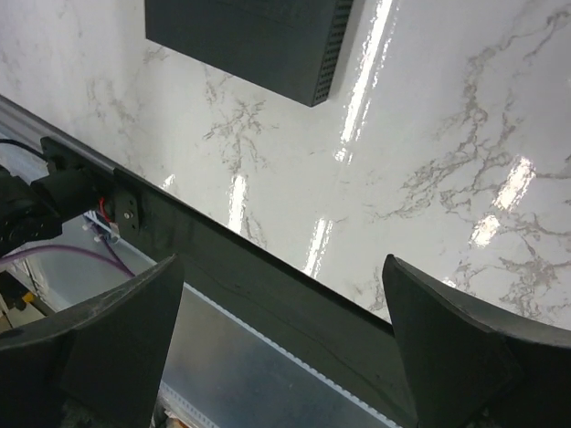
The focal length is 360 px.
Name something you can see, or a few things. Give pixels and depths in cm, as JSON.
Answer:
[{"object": "switch", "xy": [256, 39], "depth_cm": 23.8}]

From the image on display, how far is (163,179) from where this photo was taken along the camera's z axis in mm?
409

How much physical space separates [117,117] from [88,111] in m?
0.06

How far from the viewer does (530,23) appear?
0.18 metres

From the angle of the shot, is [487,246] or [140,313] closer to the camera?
[140,313]

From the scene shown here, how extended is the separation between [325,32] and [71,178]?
1.275 ft

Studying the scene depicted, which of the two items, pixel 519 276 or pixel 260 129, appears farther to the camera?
pixel 260 129

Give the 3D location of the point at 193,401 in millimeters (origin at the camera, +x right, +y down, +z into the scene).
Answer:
(-177, 361, 678)

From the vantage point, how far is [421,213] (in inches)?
10.22

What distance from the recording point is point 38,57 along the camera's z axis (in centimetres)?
43.3

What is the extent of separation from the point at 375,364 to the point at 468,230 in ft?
0.59

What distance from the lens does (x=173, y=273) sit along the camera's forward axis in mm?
137

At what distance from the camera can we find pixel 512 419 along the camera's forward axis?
68 mm

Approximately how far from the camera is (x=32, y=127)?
1.704 feet

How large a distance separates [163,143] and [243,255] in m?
0.15

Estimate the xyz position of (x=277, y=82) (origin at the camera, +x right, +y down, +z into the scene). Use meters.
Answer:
(-0.006, -0.090, 0.244)

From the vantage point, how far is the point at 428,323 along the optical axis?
10.3 cm

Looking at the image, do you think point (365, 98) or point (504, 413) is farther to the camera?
point (365, 98)
